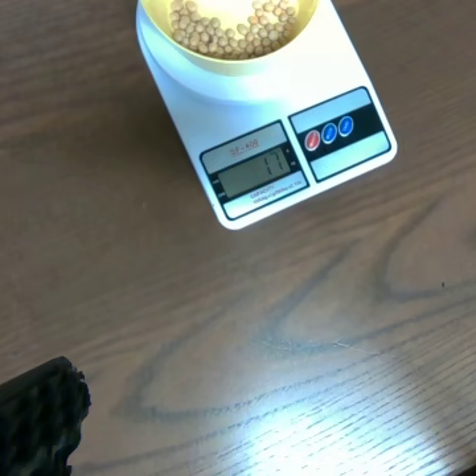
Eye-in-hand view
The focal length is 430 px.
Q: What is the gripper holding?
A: The gripper doesn't appear to be holding anything.
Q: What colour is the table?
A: Brown
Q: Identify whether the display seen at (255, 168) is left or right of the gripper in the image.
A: Should be left.
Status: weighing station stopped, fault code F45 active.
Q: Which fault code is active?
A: F45
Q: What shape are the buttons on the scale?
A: Round
